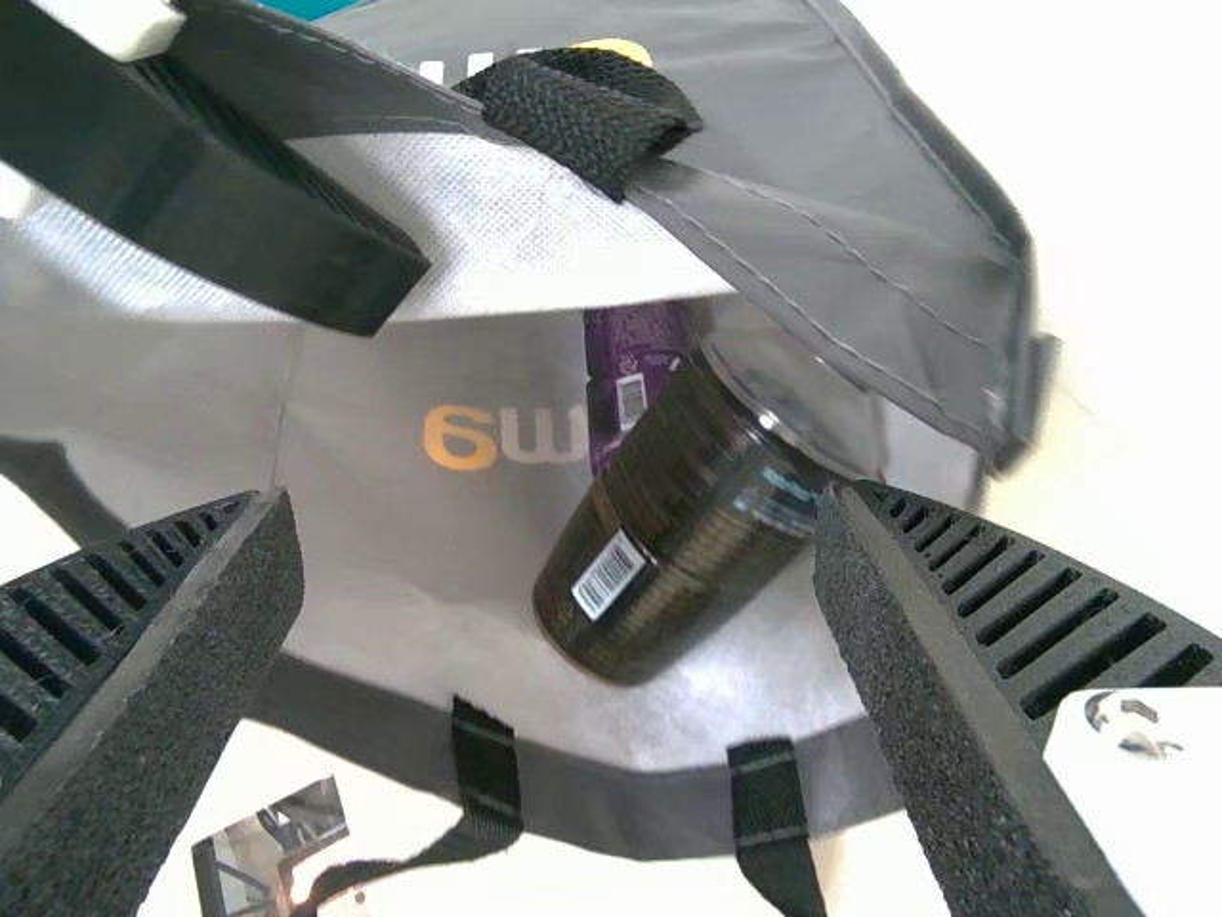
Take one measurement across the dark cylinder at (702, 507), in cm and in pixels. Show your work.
Actual size ≈ 7.1 cm
Edges: (629, 431), (771, 579)
Apparent size = √((771 - 629)² + (579 - 431)²) = 205 px
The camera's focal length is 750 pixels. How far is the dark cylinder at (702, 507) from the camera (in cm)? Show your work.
Distance = focal length × actual size / apparent size = 750 × 7.1 / 205 = 26.0 cm
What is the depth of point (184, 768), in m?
0.080
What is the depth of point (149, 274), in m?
0.157
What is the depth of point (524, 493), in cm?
33.9
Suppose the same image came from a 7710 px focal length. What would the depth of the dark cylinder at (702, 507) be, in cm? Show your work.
Distance = focal length × actual size / apparent size = 7710 × 7.1 / 205 = 267.0 cm
